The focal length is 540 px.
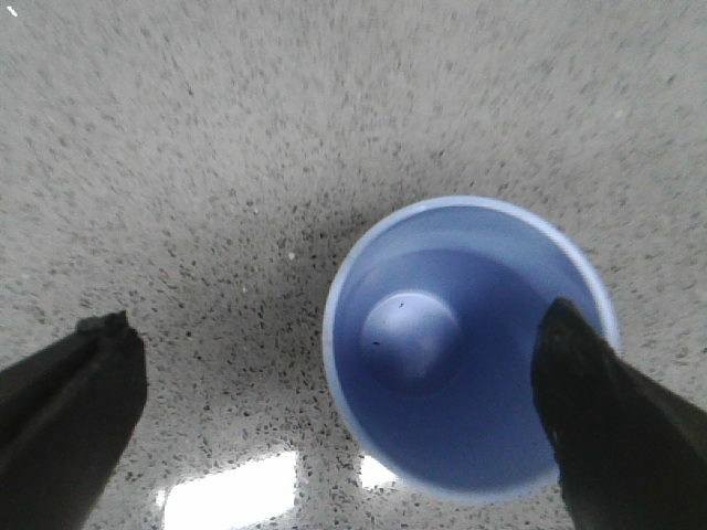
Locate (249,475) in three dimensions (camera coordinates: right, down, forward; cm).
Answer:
(-4.5, 10.0, 23.3)

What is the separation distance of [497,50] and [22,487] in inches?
10.86

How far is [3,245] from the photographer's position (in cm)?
25.0

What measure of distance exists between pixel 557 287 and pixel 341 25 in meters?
0.187

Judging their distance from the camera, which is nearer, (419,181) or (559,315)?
(559,315)

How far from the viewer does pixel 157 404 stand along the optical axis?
0.780 feet

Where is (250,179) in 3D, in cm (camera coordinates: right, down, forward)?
(-5.0, -3.0, 26.2)

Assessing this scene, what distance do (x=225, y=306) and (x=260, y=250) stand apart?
30mm

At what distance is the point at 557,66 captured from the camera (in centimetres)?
28.1

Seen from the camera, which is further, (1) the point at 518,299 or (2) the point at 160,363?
(2) the point at 160,363

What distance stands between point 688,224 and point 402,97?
0.498 feet

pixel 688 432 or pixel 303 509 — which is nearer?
pixel 688 432

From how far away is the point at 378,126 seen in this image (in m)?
0.270

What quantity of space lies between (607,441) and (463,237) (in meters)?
0.103

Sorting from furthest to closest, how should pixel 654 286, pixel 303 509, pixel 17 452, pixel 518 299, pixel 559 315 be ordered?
pixel 654 286 > pixel 303 509 > pixel 518 299 > pixel 559 315 > pixel 17 452

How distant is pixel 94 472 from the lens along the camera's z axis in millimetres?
83

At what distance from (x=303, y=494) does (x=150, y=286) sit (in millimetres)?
114

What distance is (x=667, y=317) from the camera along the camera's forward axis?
9.96 inches

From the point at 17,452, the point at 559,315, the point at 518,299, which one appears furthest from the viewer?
the point at 518,299

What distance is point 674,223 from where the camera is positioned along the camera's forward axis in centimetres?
26.4

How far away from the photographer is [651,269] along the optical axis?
10.15 inches

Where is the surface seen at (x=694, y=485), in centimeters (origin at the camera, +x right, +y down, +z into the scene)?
(4.0, 2.9, 6.5)

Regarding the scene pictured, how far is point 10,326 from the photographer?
242mm
